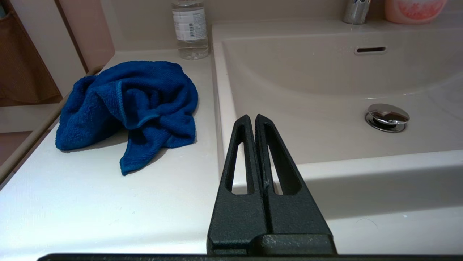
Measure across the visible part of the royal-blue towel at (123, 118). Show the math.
Actual span ~ 17.6 cm
Opposite edges: (55, 145), (197, 90)
Span in pixels = sqrt((197 - 55)**2 + (145 - 90)**2) = 152 px
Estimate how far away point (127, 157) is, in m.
0.237
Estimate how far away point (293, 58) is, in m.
0.449
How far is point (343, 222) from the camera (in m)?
0.221
